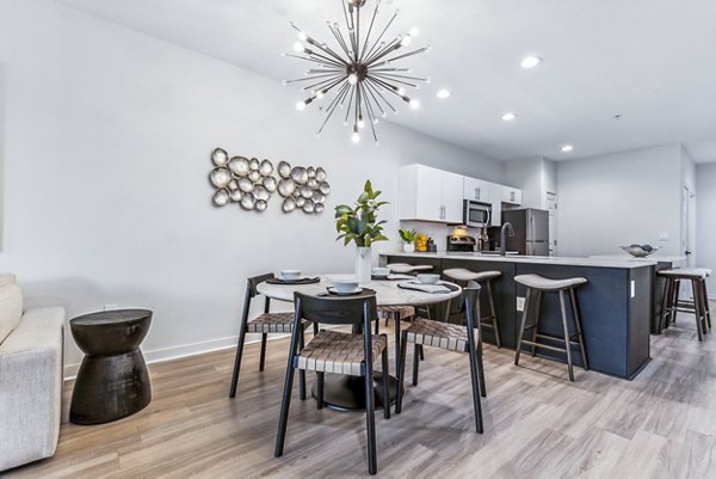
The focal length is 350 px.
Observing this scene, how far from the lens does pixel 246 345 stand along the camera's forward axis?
3354 mm

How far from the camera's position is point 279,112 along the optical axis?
3.62m

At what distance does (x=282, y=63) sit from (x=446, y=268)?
265cm

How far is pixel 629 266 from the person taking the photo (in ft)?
8.54

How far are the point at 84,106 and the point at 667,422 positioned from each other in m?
4.30

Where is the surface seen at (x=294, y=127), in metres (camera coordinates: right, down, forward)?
(-0.68, -1.19, 3.72)

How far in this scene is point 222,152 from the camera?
3.19 metres

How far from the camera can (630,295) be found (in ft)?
8.76

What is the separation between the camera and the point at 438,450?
5.59 feet

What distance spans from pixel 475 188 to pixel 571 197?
2.50 m

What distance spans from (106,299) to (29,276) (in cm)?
47

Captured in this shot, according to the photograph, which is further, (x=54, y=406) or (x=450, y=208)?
(x=450, y=208)

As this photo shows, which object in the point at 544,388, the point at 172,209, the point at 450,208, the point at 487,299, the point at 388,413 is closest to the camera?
the point at 388,413

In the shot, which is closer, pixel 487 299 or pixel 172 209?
pixel 172 209

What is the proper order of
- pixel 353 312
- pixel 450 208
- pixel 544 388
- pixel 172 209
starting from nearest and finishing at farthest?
1. pixel 353 312
2. pixel 544 388
3. pixel 172 209
4. pixel 450 208

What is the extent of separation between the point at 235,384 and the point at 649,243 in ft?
21.5

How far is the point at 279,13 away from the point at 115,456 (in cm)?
285

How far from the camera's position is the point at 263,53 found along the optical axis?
10.1 ft

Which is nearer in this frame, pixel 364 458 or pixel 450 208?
pixel 364 458

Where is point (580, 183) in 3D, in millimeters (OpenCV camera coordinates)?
(4143, -1044, 6527)

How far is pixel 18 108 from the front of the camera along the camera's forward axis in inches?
91.8

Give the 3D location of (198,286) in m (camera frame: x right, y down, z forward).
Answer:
(-1.40, 0.41, 3.09)

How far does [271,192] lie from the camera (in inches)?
139
